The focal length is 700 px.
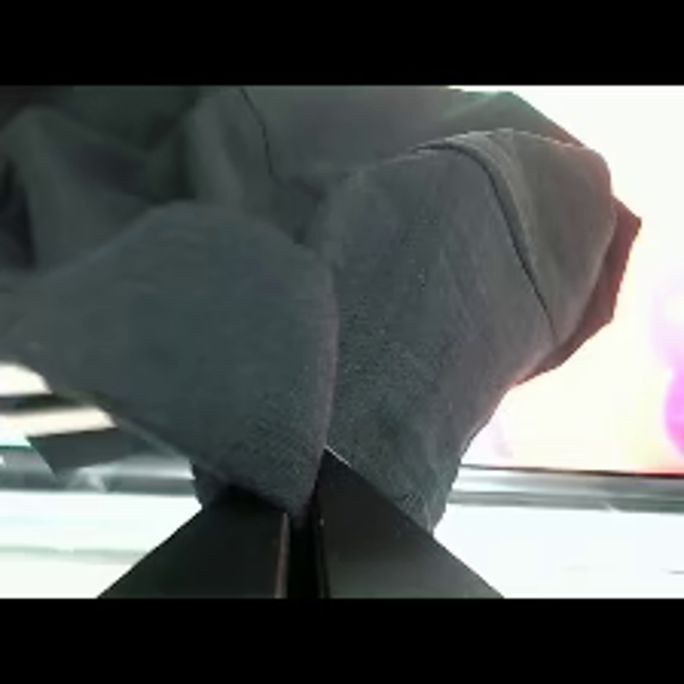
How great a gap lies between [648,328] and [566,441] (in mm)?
81

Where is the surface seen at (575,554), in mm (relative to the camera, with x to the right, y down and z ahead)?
(176, 110, 444)

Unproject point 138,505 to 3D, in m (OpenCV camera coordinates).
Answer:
(-0.100, 0.079, 0.442)

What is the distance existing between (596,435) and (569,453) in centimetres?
2.0

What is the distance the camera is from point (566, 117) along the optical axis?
0.382m

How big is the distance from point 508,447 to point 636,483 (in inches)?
3.34

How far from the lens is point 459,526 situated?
43.8 centimetres

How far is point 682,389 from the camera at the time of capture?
1.377 ft

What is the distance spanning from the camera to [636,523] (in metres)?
0.440

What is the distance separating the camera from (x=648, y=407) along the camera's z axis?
0.422 m

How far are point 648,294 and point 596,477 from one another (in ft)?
0.375

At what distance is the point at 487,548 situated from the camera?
44.2cm

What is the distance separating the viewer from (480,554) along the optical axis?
1.453 feet

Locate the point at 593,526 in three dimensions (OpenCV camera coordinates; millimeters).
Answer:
(186, 92, 440)

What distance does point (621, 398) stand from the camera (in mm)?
420

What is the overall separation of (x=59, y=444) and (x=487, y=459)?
0.818 feet

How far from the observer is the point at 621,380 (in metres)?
0.418

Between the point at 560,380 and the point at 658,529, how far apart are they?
120 millimetres
